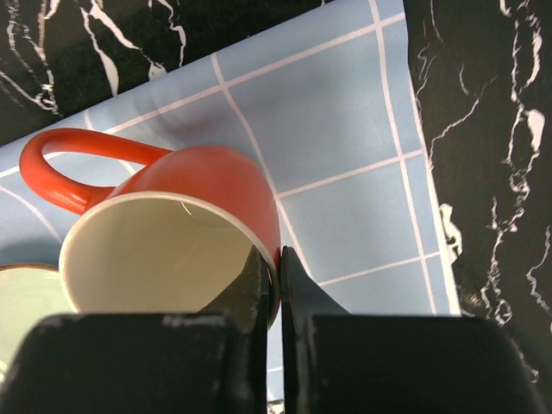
**Question:** Which sits further from the lens, the point at <178, 53> or the point at <83, 186>? Reply in plain English.
**Answer:** The point at <178, 53>.

**Question:** Distance of the point at <59, 188> from the lens? Roughly is fine. Reply in plain English.
**Answer:** About 0.14 meters.

**Question:** What distance separates the point at <105, 147> from the camera? Roughly is fine. Reply in plain English.
**Answer:** About 0.16 meters from the camera.

**Question:** More than 0.35 meters between the camera and the point at <160, 276>?
**Answer:** No.

**Question:** Which has the larger depth value, the point at <508, 279> or the point at <206, 63>? Reply in plain English.
**Answer:** Probably the point at <508, 279>.

**Question:** Can you estimate how far the point at <160, 276> is from the point at <206, 63>? Roughly is fine. Reply in plain English.
**Answer:** It's about 0.12 meters.

